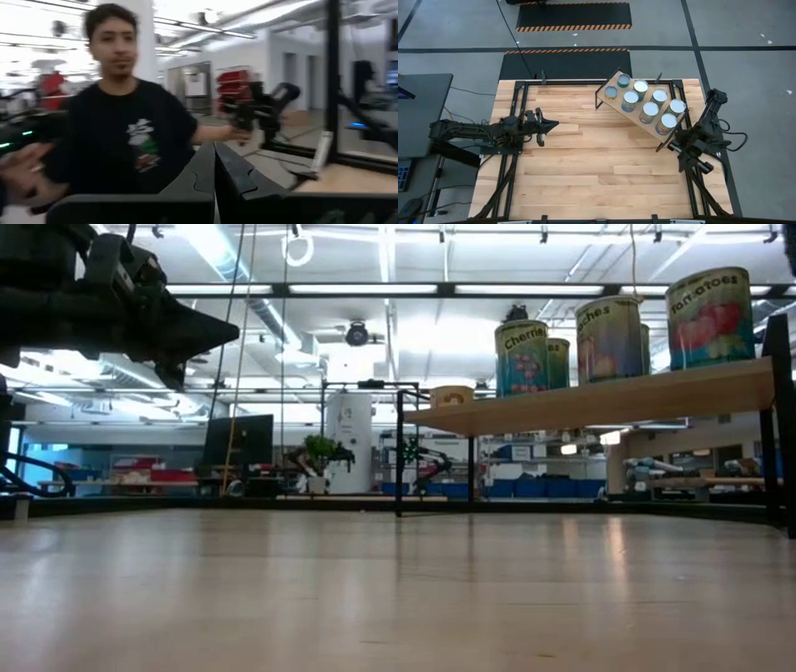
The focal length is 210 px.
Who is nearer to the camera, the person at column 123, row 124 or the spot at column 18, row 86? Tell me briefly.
That's the person at column 123, row 124.
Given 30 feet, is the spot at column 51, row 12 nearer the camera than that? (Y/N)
Y.
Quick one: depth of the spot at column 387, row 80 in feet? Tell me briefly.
13.8 feet or so.
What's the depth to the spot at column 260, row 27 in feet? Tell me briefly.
Its depth is about 17.5 feet.
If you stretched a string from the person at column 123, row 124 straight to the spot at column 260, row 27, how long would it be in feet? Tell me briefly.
Approximately 17.8 feet.
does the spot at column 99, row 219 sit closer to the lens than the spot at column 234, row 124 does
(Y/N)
Y.
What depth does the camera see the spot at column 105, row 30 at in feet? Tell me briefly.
2.0 feet.
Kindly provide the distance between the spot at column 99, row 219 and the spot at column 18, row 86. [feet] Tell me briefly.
Around 17.3 feet.
